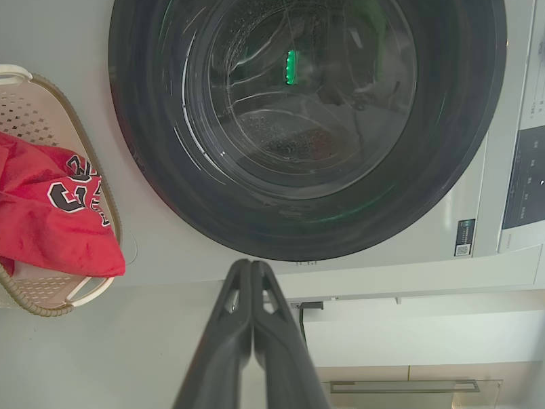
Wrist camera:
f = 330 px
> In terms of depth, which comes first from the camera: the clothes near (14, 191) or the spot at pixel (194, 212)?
clothes near (14, 191)
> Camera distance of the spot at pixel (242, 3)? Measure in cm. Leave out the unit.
42.6
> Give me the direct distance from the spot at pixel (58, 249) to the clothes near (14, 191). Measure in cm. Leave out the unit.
8.7
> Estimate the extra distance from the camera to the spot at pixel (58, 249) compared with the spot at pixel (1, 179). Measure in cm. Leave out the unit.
5.7
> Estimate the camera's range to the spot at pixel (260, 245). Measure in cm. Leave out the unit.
51.0
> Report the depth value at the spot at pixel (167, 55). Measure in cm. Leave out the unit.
42.6
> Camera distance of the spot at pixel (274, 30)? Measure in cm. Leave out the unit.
45.1
